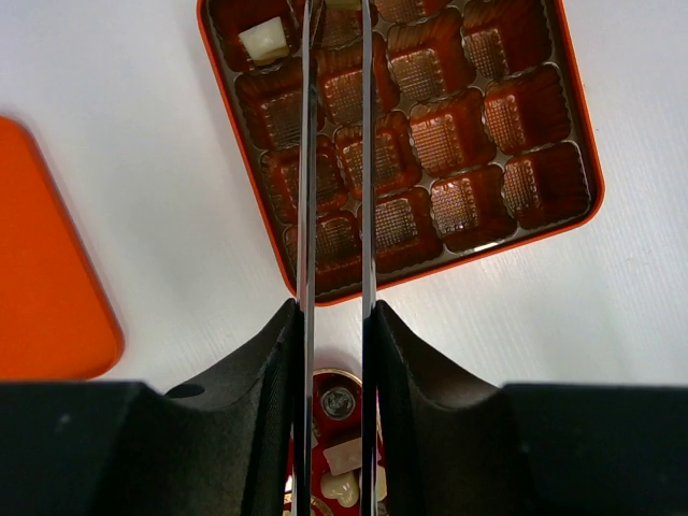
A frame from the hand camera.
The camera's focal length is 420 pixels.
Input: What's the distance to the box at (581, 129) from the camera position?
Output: about 225 mm
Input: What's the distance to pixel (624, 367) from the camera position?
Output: about 297 mm
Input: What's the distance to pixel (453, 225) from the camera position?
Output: about 276 mm
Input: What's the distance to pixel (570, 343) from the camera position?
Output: about 295 mm
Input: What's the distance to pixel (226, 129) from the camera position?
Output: about 276 mm
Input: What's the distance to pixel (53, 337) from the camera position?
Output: about 292 mm
